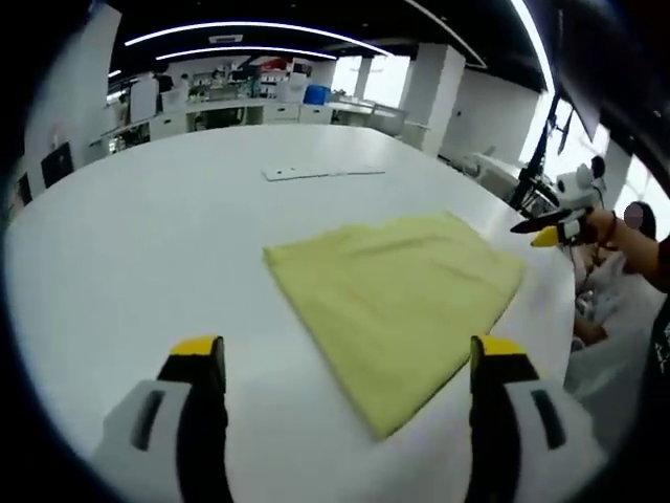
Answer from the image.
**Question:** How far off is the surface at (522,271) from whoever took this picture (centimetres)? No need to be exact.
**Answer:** 32 centimetres

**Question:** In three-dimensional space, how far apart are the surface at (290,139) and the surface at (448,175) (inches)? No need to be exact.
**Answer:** 22 inches

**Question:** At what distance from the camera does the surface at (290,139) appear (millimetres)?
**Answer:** 646 millimetres

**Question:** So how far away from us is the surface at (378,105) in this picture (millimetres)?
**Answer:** 2405 millimetres

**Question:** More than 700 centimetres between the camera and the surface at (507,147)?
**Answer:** No

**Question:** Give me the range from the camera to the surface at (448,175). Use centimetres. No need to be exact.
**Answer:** 69 centimetres

